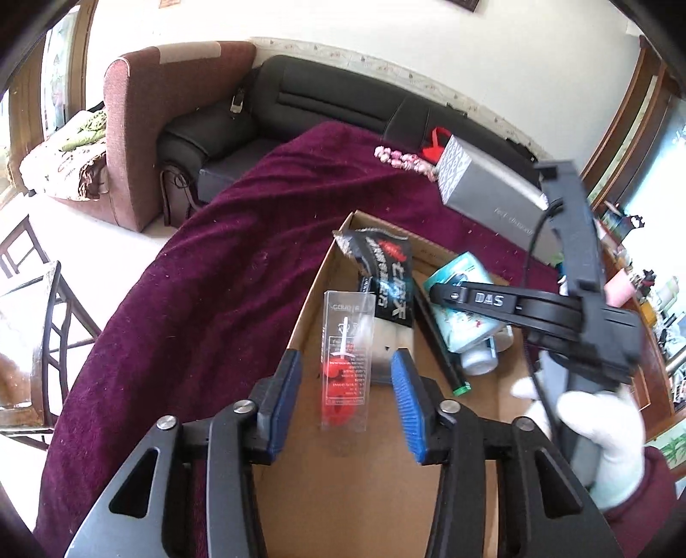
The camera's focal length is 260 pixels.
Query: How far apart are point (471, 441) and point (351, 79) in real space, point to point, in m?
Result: ~1.505 m
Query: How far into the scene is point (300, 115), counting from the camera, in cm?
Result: ~111.3 cm
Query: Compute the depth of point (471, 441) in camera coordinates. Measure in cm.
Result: ~5.8 cm
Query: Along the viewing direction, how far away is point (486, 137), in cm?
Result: ~113.0 cm
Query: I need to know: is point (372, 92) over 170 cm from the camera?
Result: no
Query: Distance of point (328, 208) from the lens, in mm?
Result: ~289 mm
